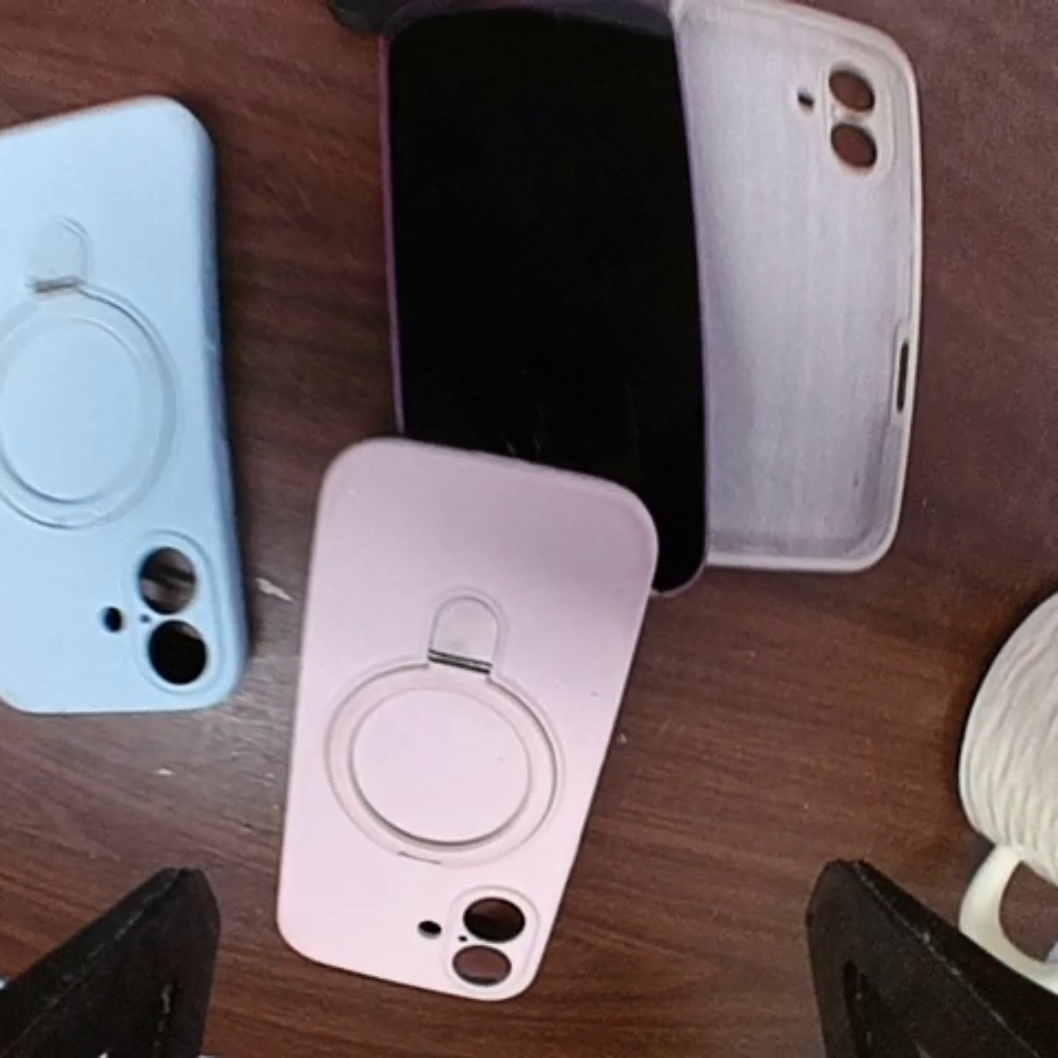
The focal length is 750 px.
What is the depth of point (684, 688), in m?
0.196
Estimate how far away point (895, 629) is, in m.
0.201
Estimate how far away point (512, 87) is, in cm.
15.4
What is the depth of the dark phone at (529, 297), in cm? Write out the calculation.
Physical size ≈ 7.0 cm
Edges: (388, 301), (697, 293)
Apparent size = √((697 - 388)² + (301 - 293)²) = 309 px
Depth = focal length × physical size / apparent size = 750 × 7.0 / 309 = 17.0 cm
